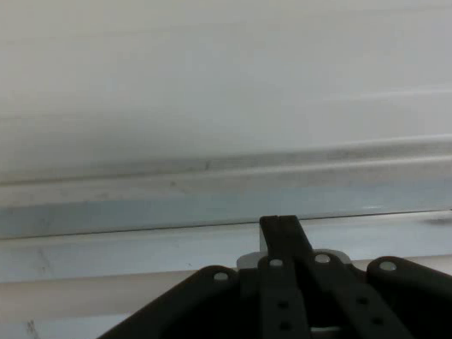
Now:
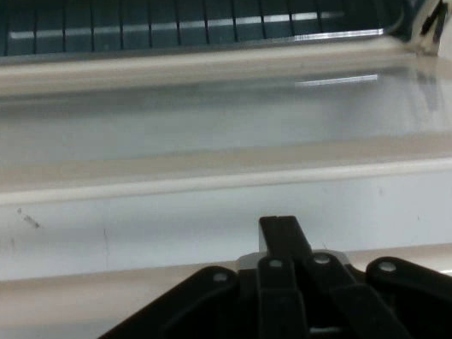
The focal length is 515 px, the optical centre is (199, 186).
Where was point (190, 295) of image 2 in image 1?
on the gripper
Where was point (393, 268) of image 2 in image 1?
on the gripper
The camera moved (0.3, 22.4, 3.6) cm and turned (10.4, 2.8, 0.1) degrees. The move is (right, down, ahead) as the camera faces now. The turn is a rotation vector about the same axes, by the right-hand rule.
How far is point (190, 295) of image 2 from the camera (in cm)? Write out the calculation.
Same point in image 1: it moves with the camera, so can't triangulate
Depth by eye ≈ 13.0 cm
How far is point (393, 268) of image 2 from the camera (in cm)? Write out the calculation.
Same point in image 1: it moves with the camera, so can't triangulate
Depth by eye ≈ 14.2 cm
